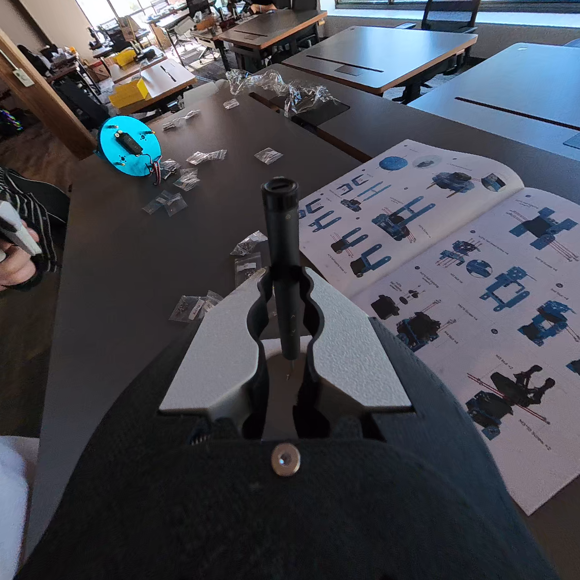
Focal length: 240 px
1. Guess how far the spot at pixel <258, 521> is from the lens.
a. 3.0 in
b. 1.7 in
b
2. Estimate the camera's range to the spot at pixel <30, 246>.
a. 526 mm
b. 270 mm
b
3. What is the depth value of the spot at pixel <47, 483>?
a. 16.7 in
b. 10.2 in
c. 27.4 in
b
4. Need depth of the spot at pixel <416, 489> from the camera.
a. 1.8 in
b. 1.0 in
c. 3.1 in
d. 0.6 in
a
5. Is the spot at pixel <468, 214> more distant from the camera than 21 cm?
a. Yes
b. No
a
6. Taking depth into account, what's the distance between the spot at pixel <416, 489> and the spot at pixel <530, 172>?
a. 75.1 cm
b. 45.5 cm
b
